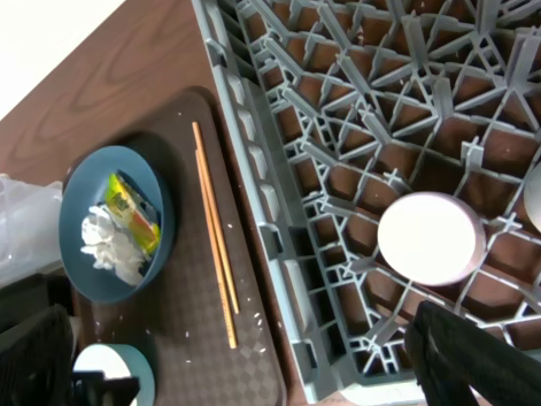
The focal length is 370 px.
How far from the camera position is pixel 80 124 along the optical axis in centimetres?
57.9

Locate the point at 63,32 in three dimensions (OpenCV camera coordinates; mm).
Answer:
(-334, -275, 565)

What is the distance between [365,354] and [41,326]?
325 mm

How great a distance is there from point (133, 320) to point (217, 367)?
0.14 metres

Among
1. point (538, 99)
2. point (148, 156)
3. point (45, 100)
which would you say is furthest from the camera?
point (45, 100)

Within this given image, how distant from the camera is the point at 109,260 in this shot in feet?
1.60

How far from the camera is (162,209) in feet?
1.42

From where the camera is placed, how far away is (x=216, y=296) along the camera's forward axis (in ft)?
1.42

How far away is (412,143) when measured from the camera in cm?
35.2

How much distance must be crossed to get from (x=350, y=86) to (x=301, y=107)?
0.05m

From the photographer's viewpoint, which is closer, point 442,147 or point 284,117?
point 442,147

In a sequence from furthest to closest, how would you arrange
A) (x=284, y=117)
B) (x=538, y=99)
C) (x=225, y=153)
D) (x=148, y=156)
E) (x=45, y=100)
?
(x=45, y=100), (x=148, y=156), (x=225, y=153), (x=284, y=117), (x=538, y=99)

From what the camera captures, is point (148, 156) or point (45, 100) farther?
point (45, 100)

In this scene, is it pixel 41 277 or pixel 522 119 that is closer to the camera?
pixel 522 119

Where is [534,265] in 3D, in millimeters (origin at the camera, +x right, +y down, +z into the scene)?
(205, 48, 310)

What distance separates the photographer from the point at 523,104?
31.0 cm

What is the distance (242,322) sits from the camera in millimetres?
415

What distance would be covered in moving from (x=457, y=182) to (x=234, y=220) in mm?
226

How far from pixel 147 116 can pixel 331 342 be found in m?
0.37

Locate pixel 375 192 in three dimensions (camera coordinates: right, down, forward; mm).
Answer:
(98, -10, 365)

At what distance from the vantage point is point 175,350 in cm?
45.3

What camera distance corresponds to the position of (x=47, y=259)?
1.727 ft

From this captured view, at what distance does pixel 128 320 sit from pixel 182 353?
9.9cm
